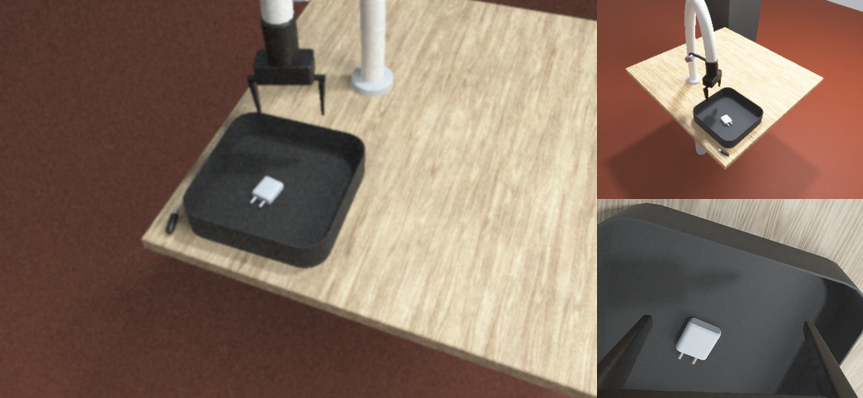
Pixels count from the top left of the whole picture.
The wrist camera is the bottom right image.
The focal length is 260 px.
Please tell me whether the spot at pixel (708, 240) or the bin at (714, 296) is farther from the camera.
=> bin at (714, 296)
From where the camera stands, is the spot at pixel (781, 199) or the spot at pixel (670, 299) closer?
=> spot at pixel (781, 199)
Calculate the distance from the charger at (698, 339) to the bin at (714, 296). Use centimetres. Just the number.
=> 5.7
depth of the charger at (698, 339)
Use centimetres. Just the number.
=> 31.4
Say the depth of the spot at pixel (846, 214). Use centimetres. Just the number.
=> 25.6
